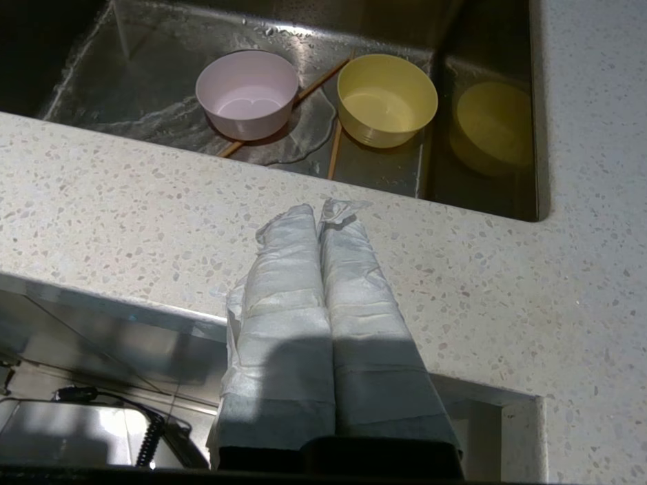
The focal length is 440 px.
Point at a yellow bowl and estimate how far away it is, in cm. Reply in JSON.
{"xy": [386, 98], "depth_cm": 55.7}
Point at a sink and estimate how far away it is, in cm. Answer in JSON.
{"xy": [138, 89], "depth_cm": 56.5}
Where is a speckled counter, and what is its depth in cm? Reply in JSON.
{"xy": [36, 200], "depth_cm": 24.6}
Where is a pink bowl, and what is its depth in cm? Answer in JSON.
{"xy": [247, 94], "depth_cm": 55.5}
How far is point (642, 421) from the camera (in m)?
0.208
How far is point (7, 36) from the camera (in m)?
0.468
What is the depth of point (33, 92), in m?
0.518
